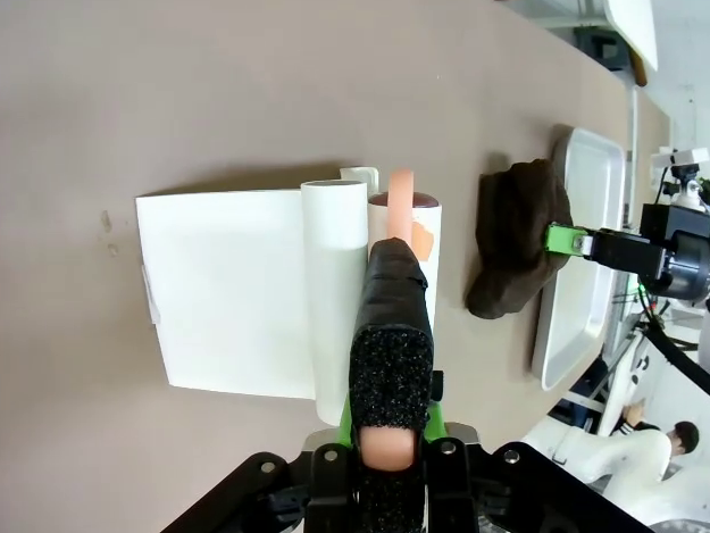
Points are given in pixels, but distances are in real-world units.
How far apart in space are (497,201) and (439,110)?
11.0cm

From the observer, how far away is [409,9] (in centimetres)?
26.3

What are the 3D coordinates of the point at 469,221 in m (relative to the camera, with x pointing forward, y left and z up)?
(0.360, -0.103, 0.041)

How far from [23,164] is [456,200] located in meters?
0.310

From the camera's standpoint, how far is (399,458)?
9.5cm

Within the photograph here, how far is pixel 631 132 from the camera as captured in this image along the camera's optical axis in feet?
4.860

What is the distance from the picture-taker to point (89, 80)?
0.147m

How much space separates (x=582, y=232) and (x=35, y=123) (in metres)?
0.392

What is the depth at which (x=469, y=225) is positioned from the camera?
36.2 cm

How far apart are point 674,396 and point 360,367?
169.17 inches

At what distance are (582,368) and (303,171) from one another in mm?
760

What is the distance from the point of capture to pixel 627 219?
1543mm

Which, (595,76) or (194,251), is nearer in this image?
(194,251)

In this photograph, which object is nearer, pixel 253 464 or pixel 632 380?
pixel 253 464

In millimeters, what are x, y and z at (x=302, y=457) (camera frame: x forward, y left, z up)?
(98, 14, -49)

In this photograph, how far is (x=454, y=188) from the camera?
1.107ft

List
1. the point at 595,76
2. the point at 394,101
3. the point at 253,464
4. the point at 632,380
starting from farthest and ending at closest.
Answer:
the point at 632,380 → the point at 595,76 → the point at 394,101 → the point at 253,464

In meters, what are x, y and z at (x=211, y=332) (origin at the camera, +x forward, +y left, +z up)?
(0.190, 0.069, -0.032)

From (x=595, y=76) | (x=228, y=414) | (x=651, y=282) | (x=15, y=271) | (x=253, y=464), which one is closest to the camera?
(x=253, y=464)

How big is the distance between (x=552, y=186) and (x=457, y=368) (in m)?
0.199

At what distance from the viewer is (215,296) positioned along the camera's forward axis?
7.26 inches

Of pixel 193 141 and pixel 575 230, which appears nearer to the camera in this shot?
pixel 193 141

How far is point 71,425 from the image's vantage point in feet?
0.559
